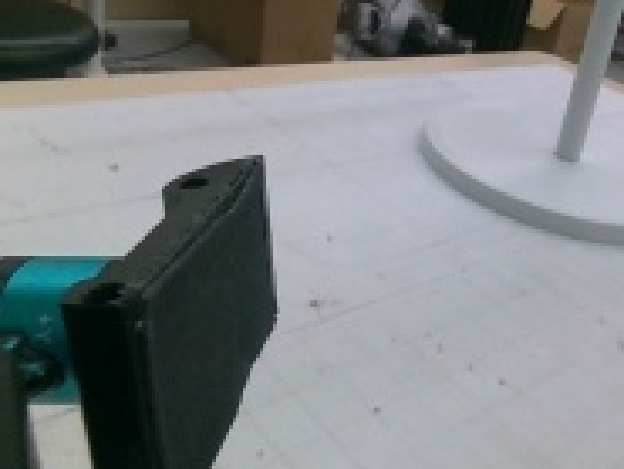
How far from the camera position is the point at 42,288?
0.083 meters

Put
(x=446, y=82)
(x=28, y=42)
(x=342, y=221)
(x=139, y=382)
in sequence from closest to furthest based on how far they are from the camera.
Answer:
(x=139, y=382) → (x=342, y=221) → (x=446, y=82) → (x=28, y=42)

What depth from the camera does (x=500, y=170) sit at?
0.463 m

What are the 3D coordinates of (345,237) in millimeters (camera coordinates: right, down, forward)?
(19, 2, 391)

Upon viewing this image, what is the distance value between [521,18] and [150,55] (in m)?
1.338

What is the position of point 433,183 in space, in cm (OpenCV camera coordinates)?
(7.7, -3.2, 46.1)

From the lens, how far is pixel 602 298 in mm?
367

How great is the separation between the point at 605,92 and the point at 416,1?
2043 mm

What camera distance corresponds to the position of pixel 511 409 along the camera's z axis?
0.949ft

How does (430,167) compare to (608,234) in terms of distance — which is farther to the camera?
(430,167)

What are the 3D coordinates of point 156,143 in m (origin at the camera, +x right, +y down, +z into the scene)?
(-0.090, -0.055, 0.459)

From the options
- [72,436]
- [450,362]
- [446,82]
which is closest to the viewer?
[72,436]

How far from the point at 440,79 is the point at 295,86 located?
5.78 inches

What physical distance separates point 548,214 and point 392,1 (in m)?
2.313

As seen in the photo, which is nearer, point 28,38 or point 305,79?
point 305,79

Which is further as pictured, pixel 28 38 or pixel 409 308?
pixel 28 38

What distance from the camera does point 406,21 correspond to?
254.5 cm

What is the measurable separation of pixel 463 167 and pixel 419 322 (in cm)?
15.5

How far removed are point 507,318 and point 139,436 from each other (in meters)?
0.291

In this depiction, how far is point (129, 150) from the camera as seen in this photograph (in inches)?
17.68

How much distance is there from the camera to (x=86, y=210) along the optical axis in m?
0.385

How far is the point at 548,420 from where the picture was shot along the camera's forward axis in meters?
0.286

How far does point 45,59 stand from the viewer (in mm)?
1205
